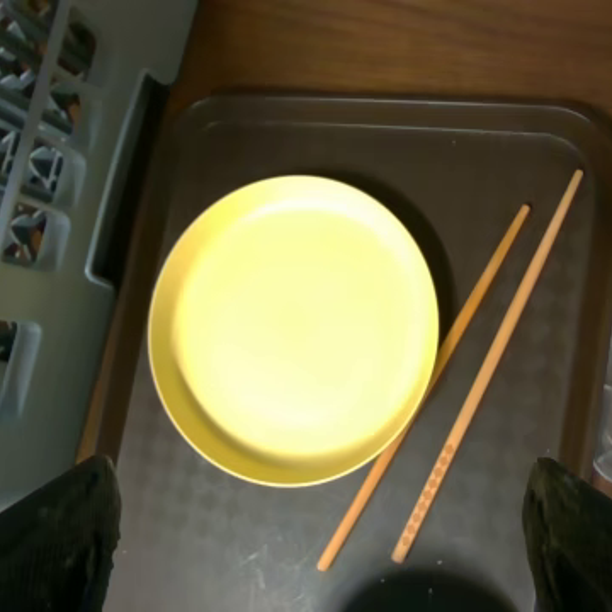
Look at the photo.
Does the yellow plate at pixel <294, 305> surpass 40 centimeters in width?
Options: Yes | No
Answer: No
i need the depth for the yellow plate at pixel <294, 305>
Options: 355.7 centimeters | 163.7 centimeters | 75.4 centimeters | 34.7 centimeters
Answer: 34.7 centimeters
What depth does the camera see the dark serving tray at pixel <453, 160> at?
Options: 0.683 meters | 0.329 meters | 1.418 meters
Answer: 0.329 meters
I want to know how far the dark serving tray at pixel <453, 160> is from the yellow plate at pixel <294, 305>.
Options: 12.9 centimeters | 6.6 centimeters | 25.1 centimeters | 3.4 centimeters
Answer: 12.9 centimeters
